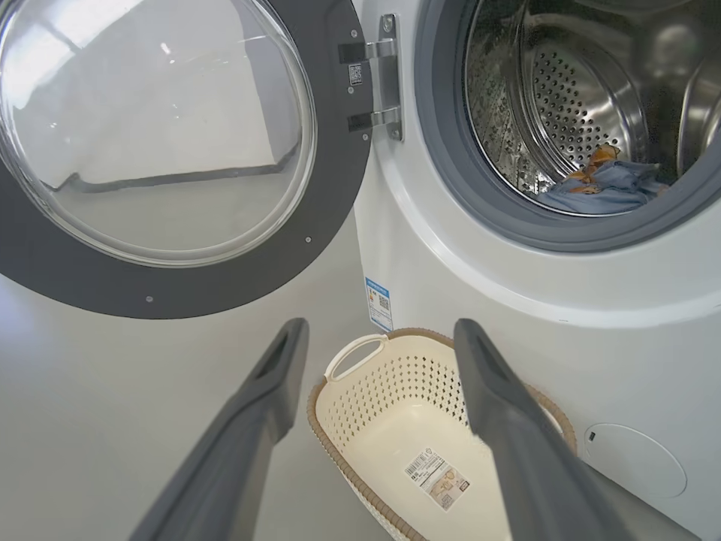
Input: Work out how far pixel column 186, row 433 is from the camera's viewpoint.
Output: 0.593 m.
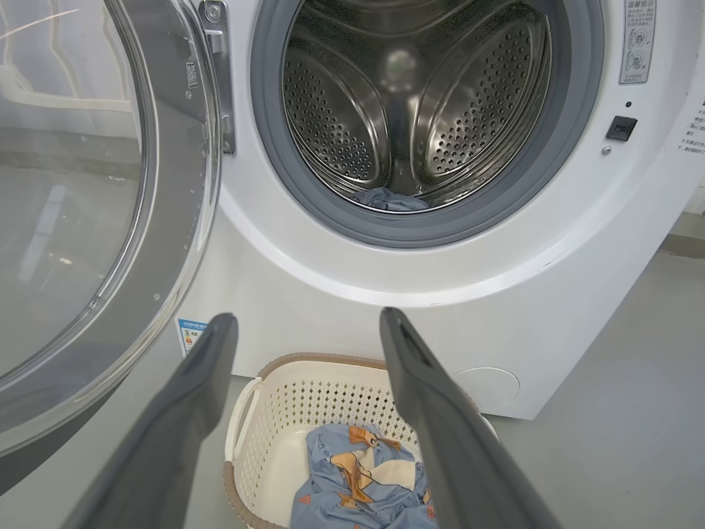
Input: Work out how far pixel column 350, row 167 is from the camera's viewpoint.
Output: 0.637 m.
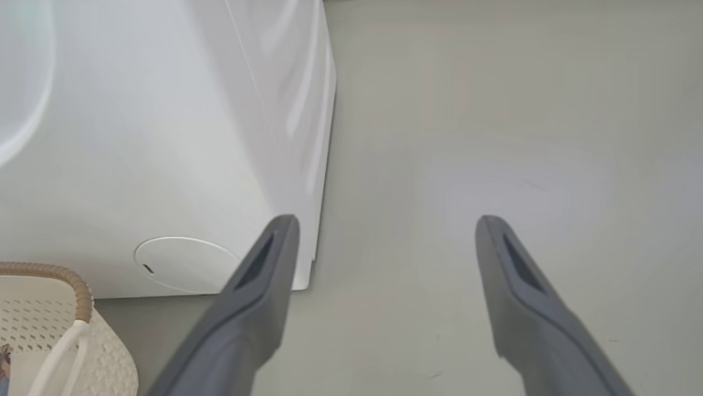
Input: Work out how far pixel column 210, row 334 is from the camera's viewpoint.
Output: 0.070 m.
